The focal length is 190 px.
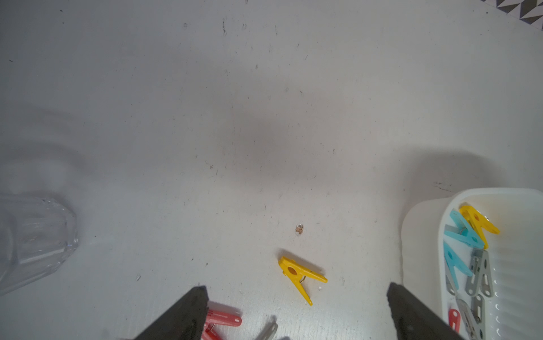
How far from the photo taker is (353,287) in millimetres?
221

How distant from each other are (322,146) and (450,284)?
0.230 meters

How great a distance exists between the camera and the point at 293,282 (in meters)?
0.202

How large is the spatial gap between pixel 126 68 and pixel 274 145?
176 mm

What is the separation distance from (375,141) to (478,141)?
0.169 m

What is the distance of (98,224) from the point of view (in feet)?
0.601

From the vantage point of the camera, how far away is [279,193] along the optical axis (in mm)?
217

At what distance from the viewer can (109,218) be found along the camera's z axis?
0.185 meters

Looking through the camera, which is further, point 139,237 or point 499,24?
point 499,24

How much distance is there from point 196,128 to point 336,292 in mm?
233

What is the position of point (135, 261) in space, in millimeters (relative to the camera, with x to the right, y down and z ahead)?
(-140, 80, 185)

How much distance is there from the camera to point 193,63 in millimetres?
215

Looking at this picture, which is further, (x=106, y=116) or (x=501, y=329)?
(x=501, y=329)

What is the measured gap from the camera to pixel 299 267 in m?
0.205

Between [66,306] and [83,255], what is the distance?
0.043 meters

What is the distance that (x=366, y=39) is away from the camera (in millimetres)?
261

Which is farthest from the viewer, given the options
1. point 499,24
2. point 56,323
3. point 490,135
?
point 499,24

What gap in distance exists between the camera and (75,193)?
18.2 centimetres

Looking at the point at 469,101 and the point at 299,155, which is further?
the point at 469,101

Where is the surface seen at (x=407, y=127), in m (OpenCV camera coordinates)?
(0.175, -0.059, 0.257)

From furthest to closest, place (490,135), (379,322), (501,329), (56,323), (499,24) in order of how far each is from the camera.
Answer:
(499,24)
(490,135)
(501,329)
(379,322)
(56,323)

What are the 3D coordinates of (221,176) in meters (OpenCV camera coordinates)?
(-0.061, 0.003, 0.208)

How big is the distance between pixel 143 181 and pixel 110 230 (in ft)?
0.170
